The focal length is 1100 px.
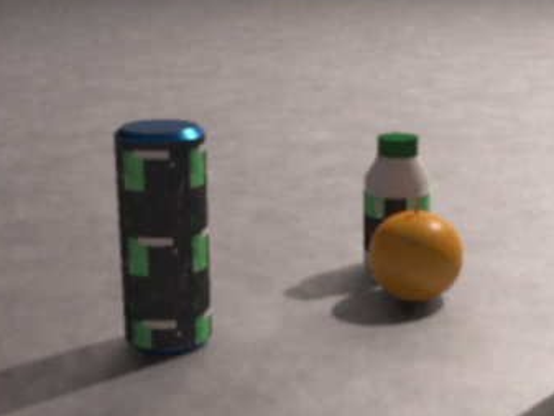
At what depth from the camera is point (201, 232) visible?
64.8 cm

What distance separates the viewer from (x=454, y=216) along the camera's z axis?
3.135 feet

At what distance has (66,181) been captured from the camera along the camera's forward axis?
109.9 cm

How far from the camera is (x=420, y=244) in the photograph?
0.714 meters

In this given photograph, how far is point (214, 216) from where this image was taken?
37.98 inches

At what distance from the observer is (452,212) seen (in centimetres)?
96.6

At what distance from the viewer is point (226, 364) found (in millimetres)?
641

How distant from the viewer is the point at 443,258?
0.716 metres
